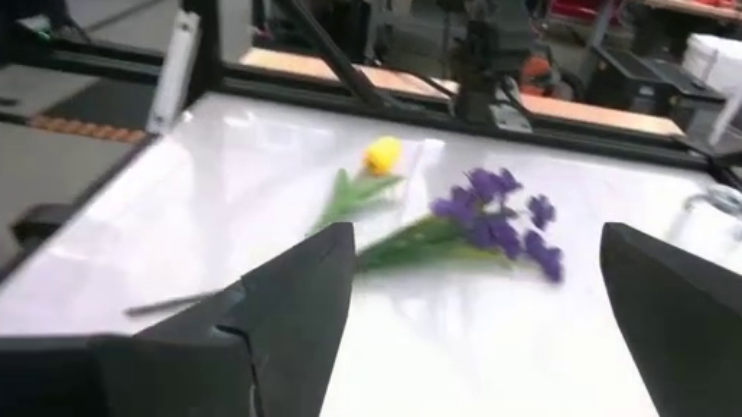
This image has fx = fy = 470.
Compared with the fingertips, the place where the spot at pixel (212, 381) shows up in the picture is lower.
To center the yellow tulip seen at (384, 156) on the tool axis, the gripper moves 0.067 m left and 0.124 m down.
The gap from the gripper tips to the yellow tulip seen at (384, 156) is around 0.422 m.
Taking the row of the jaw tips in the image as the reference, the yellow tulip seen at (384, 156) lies above it.
